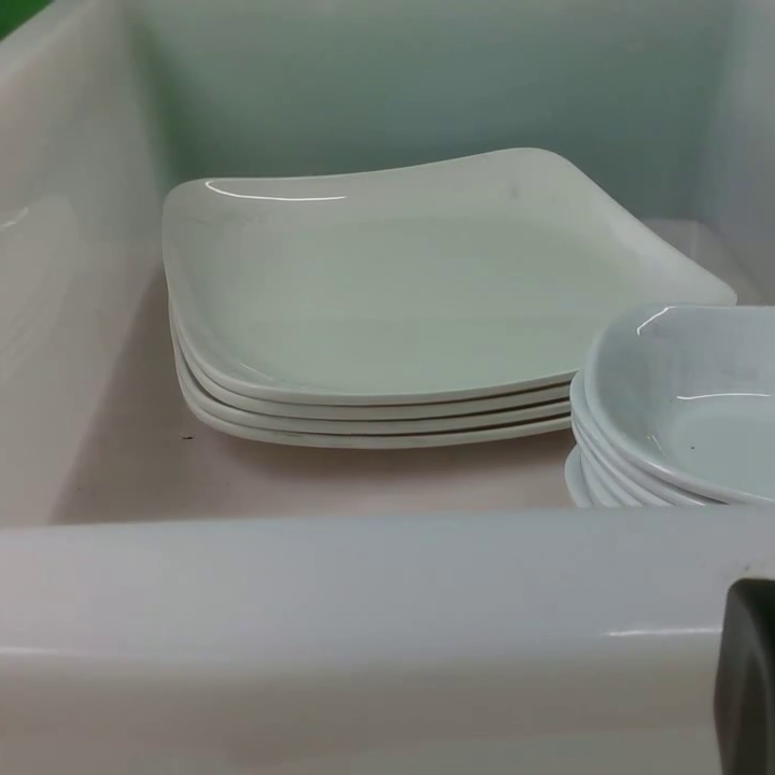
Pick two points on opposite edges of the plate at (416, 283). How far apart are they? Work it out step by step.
Real size ≈ 23.3 cm
Edge pixels: (174, 305), (683, 255)
Size in pixels = √((683 - 174)² + (305 - 255)²) = 511 px
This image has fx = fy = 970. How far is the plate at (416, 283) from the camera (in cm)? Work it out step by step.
Distance from the camera = focal length · real size / size in pixels = 970 · 23.3 / 511 = 44.2 cm
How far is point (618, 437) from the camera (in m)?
0.29
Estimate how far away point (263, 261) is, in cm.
49.4
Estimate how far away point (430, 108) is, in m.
0.57
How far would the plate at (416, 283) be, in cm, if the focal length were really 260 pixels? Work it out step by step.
Distance from the camera = focal length · real size / size in pixels = 260 · 23.3 / 511 = 11.9 cm
